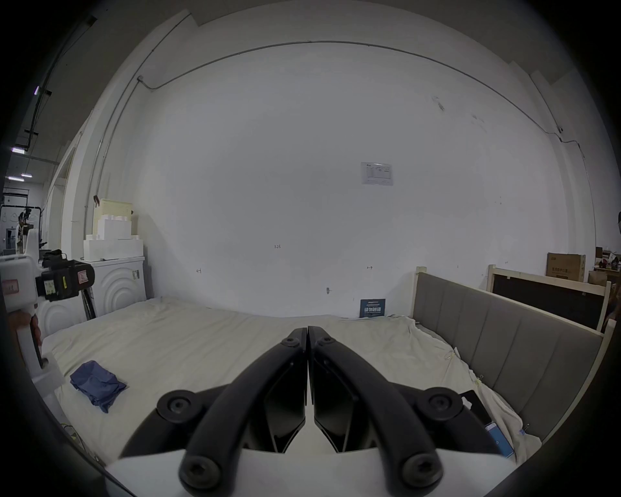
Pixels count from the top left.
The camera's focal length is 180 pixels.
How far off is the point at 339,134 from whoever took this picture?

45.3 in

Tell me if the point at 318,163 is nearer to the camera than 73 in.

Yes

So how far away from us is the point at 179,292 in this picture?

50.2 in

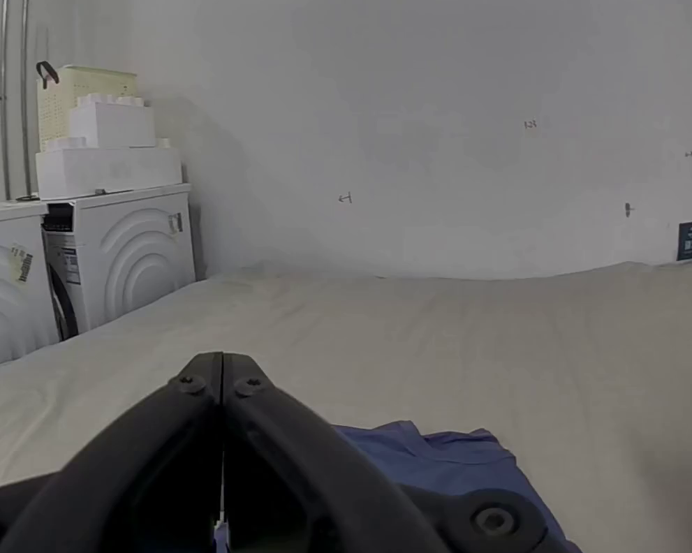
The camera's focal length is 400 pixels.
How far off is the point at 461,211 from whoever took this picture?

50.5 in

Tell me if the point at 521,194 is nearer to the camera than 20 in.

No

So how far away from us is the point at 258,241 in this picture?

59.9 in

